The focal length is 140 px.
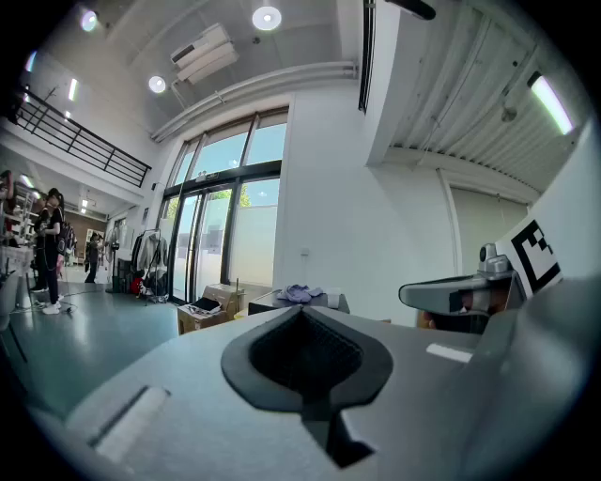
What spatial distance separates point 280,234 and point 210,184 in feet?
6.780

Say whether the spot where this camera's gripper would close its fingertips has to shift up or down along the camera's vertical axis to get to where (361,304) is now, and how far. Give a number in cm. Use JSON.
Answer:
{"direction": "down", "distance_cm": 69.7}

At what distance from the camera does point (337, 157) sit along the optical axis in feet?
5.911

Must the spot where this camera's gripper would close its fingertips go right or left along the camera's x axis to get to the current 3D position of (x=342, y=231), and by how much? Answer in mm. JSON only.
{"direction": "right", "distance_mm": 496}

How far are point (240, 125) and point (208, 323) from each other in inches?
163.86

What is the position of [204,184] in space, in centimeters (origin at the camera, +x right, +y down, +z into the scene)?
(-201.6, -114.9, 256.8)

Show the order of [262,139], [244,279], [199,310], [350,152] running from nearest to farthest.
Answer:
[199,310] < [350,152] < [244,279] < [262,139]

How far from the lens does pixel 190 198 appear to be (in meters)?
2.694

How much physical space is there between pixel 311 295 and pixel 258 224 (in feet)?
5.056

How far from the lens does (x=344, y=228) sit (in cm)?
162.7

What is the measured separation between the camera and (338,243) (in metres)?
1.610

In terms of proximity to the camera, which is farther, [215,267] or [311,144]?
[215,267]

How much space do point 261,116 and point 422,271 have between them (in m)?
4.411

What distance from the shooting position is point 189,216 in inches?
101.81

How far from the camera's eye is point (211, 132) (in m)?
3.087

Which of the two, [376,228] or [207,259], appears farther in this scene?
[207,259]

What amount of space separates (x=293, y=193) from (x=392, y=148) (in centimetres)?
154.4

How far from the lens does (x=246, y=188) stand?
2.407 meters

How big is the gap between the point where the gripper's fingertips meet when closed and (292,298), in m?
0.842

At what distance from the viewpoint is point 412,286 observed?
120mm

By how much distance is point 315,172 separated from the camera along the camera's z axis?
182.2 centimetres

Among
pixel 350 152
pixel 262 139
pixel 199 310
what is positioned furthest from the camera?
pixel 262 139

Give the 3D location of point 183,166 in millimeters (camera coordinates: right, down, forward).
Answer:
(-3268, -2035, 3080)

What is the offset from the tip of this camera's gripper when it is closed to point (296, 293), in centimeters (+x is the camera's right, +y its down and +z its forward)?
(-2.9, 31.6, 80.4)

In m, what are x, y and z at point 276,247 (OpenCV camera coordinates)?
(-0.284, 0.110, 1.734)

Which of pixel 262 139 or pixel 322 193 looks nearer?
pixel 322 193

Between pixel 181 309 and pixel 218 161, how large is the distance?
3.040 meters
